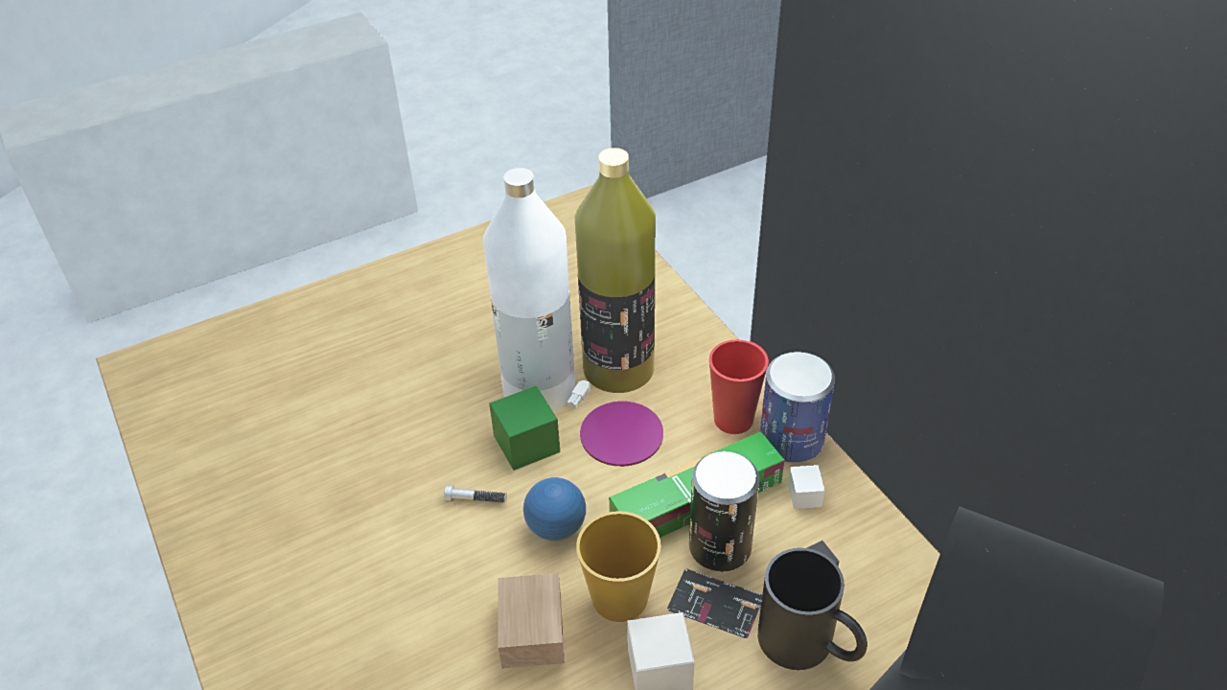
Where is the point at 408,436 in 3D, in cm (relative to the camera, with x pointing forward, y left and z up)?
(129.1, 23.8, -10.7)

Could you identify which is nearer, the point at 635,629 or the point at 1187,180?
the point at 635,629

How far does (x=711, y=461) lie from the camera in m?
1.098

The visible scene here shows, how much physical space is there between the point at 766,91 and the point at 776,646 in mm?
2286

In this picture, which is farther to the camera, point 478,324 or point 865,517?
point 478,324

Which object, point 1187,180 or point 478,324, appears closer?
point 1187,180

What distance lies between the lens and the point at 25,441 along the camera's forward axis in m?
2.520

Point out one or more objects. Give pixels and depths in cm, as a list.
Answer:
- bottle (616, 279): 120.7 cm
- block (530, 620): 106.9 cm

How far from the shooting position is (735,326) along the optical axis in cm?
274.3

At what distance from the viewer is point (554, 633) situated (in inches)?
41.66

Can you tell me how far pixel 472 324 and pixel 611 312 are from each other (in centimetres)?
25.6

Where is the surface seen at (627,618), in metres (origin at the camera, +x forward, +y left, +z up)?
(1.106, -0.014, -0.273)

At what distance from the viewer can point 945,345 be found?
61.60 inches

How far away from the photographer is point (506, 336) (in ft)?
4.055

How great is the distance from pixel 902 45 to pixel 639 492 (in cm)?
68.2

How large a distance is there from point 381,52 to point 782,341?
1359 millimetres

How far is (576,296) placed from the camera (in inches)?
57.47

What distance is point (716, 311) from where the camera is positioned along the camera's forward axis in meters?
2.782
